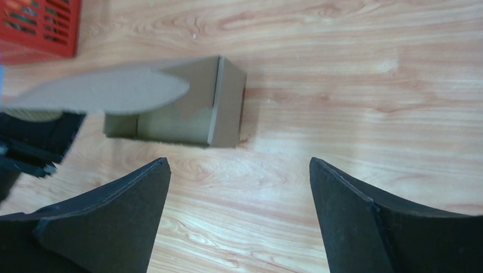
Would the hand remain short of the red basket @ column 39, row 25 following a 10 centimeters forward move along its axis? Yes
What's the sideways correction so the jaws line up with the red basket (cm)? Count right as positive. -30.9
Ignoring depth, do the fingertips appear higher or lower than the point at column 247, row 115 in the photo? Lower
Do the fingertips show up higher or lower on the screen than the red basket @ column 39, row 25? Lower
